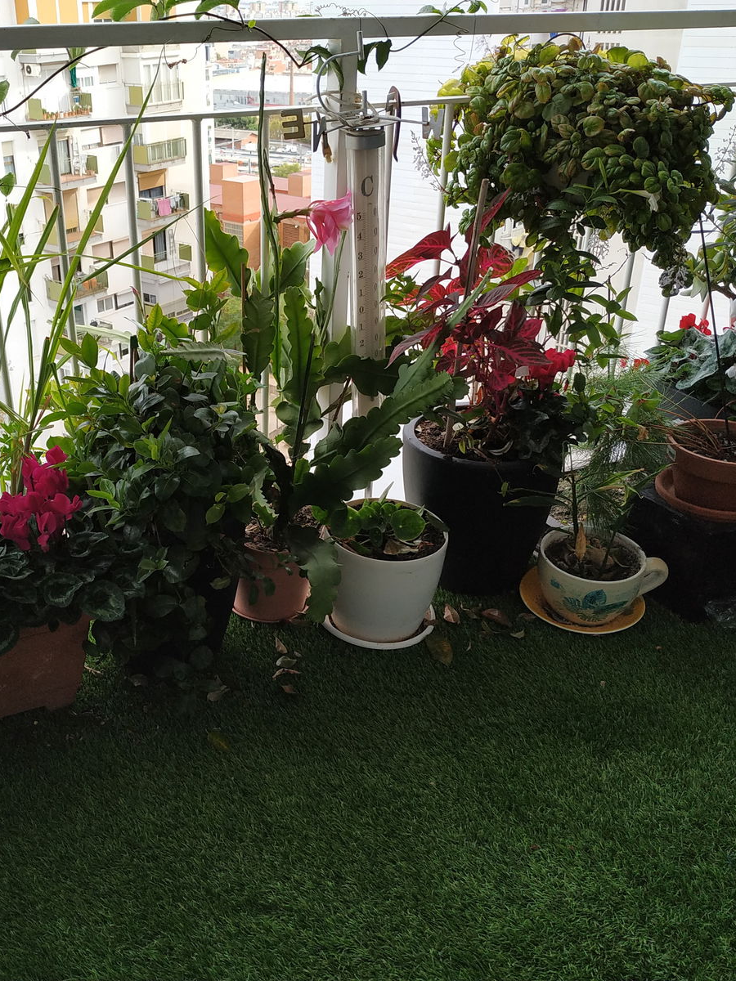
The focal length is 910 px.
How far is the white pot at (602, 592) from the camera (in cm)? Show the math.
Endpoints: (538, 575), (667, 575)
Actual span ≈ 25.0 cm
Apparent span = 667 - 538 = 129 px
Distance = focal length × actual span / apparent span = 910 × 25.0 / 129 = 176.4 cm
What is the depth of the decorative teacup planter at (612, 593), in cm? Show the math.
Endpoints: (537, 573), (668, 573)
Actual span ≈ 25.2 cm
Apparent span = 668 - 537 = 131 px
Distance = focal length × actual span / apparent span = 910 × 25.2 / 131 = 175.1 cm
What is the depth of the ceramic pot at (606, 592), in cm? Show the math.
Endpoints: (537, 575), (667, 575)
Actual span ≈ 25.1 cm
Apparent span = 667 - 537 = 130 px
Distance = focal length × actual span / apparent span = 910 × 25.1 / 130 = 175.7 cm
